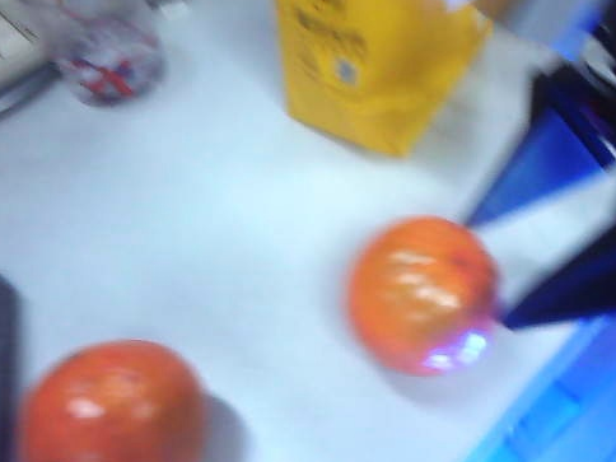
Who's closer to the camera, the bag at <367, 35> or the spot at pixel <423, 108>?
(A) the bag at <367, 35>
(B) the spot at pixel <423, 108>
A

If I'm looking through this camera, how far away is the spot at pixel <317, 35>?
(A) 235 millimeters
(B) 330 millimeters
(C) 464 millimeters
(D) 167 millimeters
B

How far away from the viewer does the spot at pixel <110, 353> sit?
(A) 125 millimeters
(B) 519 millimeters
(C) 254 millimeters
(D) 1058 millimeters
C

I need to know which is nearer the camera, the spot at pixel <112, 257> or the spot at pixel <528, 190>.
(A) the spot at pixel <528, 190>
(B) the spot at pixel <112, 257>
A

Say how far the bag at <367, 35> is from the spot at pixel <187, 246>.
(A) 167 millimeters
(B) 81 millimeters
A

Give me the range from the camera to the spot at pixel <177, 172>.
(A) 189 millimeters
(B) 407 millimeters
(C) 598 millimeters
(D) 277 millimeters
B

